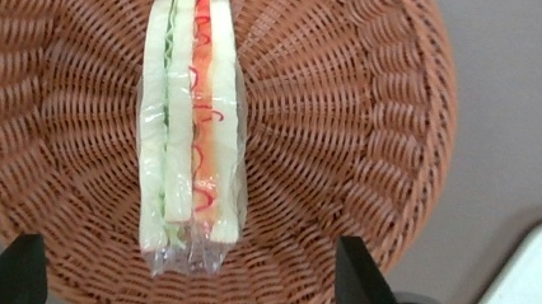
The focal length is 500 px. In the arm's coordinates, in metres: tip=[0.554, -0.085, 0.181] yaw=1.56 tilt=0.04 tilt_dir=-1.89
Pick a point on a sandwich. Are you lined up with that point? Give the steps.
Sandwich: at (190, 136)
Where the gripper would land: (210, 171)
Error right in the picture ≈ -0.010 m
Error up in the picture ≈ 0.016 m
Picture right, in the arm's axes = (cos(yaw), sin(yaw)) = (cos(1.56), sin(1.56)) = (0.011, 1.000)
Picture up, in the arm's axes = (-sin(yaw), cos(yaw)) = (-1.000, 0.011)
Move = error right × picture right + error up × picture up = -0.010 × (0.011, 1.000) + 0.016 × (-1.000, 0.011) = (-0.016, -0.010) m
New position = tip + move = (0.554, -0.085) + (-0.016, -0.010) = (0.538, -0.095) m
Distance to move = √((-0.016)² + (-0.010)²) = 0.019 m
Lined up (within 0.02 m)? 0.019 < 0.02, so yes
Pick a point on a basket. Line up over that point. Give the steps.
Basket: at (75, 28)
Where the gripper would land: (210, 171)
Error right in the picture ≈ -0.093 m
Error up in the picture ≈ 0.065 m
Picture right, in the arm's axes = (cos(yaw), sin(yaw)) = (cos(1.56), sin(1.56)) = (0.011, 1.000)
Picture up, in the arm's axes = (-sin(yaw), cos(yaw)) = (-1.000, 0.011)
Move = error right × picture right + error up × picture up = -0.093 × (0.011, 1.000) + 0.065 × (-1.000, 0.011) = (-0.066, -0.092) m
New position = tip + move = (0.554, -0.085) + (-0.066, -0.092) = (0.488, -0.177) m
Distance to move = √((-0.066)² + (-0.092)²) = 0.113 m
Lined up already (within 0.02 m)? 0.113 ≥ 0.02, so no
